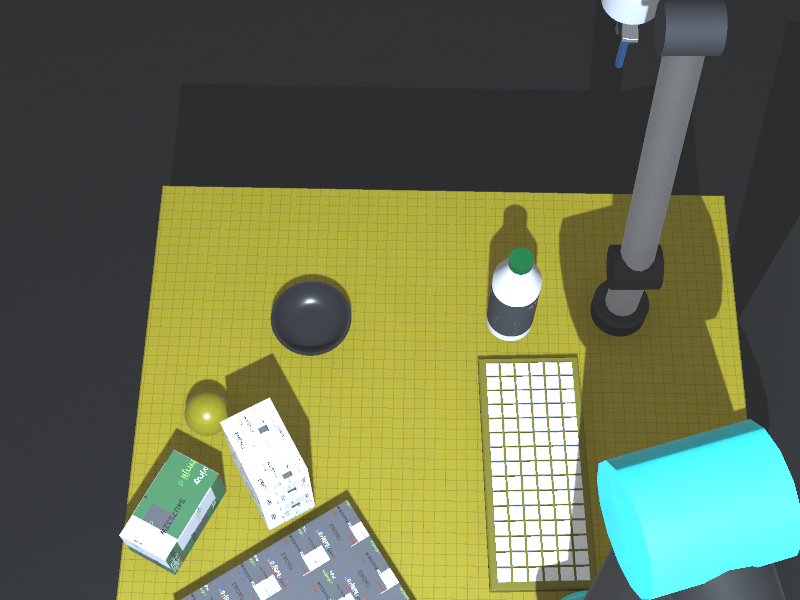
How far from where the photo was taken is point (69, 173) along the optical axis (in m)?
2.676

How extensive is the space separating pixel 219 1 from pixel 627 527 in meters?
2.165

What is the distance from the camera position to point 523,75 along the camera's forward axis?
278.6 cm

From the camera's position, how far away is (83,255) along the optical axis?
8.510 ft

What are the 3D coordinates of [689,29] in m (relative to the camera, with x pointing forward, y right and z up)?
(1.252, 0.284, 0.265)

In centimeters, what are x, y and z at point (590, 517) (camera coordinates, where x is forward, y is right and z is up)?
(156.6, 23.4, -26.7)

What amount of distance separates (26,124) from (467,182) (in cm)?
94.9

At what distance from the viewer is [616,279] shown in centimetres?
155.4

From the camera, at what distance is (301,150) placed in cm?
270.2

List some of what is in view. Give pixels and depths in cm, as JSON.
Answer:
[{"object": "bowl", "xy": [311, 318], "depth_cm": 168.9}, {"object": "box", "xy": [173, 512], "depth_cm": 150.5}]

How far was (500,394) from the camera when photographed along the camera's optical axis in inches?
64.33

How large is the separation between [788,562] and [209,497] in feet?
2.879

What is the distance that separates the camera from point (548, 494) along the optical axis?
1575 mm

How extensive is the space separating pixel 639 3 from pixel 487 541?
0.674 meters

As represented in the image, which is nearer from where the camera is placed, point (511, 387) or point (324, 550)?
point (324, 550)

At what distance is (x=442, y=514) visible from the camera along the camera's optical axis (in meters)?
1.581

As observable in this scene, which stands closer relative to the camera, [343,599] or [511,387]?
[343,599]
